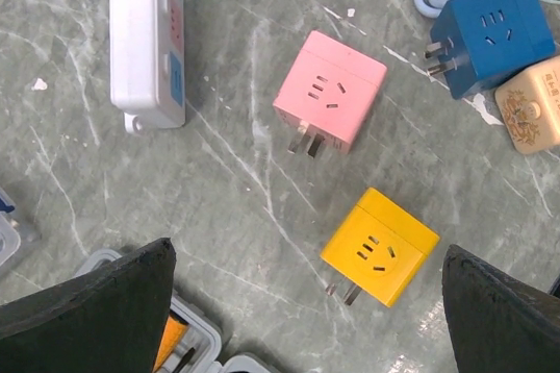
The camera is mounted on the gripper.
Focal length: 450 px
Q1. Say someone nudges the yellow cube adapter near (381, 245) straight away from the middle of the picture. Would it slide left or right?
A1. right

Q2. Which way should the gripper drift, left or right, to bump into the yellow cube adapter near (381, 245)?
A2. right

